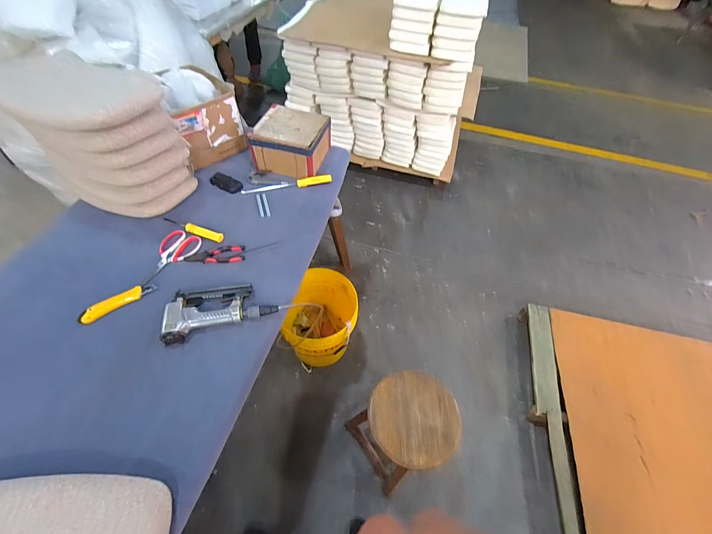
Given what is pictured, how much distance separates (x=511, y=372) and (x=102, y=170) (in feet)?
5.636

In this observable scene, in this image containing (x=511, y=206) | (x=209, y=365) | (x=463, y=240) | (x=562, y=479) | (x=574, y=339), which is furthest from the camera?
(x=511, y=206)

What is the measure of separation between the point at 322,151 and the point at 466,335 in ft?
3.746

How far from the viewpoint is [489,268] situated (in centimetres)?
181.7

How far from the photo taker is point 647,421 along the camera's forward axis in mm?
1251

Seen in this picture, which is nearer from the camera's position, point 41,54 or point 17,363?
point 17,363

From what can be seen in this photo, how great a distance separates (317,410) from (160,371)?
0.837m

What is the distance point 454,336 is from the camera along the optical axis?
62.69 inches

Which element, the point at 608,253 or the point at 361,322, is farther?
the point at 608,253

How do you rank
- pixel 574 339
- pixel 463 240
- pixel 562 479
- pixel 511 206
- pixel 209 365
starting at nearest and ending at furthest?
pixel 209 365 → pixel 562 479 → pixel 574 339 → pixel 463 240 → pixel 511 206

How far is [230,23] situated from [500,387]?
2.595m

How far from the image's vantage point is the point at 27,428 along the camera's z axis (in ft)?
2.184

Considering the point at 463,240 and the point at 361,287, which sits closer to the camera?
the point at 361,287

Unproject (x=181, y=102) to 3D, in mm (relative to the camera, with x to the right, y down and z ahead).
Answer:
(-544, -514, 967)

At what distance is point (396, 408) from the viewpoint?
3.064 feet

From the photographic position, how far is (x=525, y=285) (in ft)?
5.813

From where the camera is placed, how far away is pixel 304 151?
3.233 ft

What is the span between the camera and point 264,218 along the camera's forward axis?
3.135 feet

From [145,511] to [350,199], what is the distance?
6.020ft

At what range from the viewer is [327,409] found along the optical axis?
138.4cm

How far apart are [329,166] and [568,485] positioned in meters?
1.421

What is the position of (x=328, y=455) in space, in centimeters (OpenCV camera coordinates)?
(-11.0, 76.4, 126.0)

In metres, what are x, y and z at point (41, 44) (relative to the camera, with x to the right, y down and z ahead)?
(-1.189, -0.843, 1.174)
